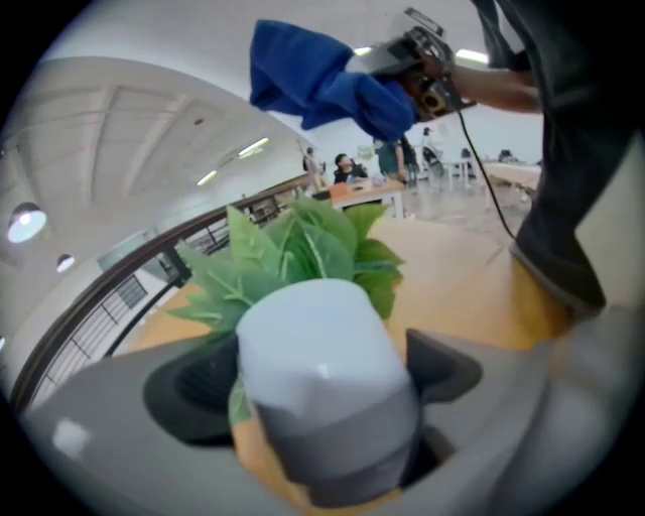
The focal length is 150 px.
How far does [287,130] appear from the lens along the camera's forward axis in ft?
8.175

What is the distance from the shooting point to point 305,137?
3.389 meters

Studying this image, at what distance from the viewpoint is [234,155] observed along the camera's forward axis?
14.946ft

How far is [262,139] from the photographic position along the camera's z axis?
14.284 ft

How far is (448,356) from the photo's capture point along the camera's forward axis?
0.044 meters

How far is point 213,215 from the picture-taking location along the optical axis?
828 mm
